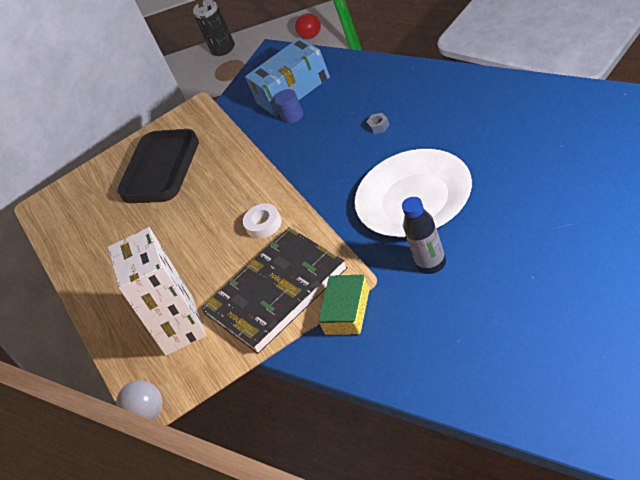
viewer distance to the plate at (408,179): 1.69 m
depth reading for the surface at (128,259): 1.51 m
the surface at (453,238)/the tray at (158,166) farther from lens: The tray at (158,166)
